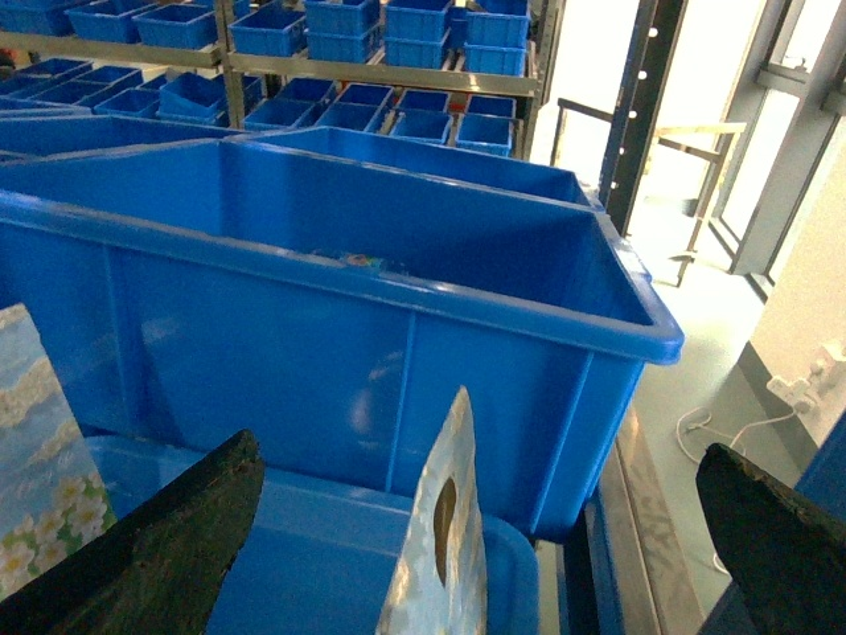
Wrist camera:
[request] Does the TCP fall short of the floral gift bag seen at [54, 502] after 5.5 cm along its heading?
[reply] Yes
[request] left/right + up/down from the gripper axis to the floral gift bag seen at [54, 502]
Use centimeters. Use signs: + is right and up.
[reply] -20.4, -14.0
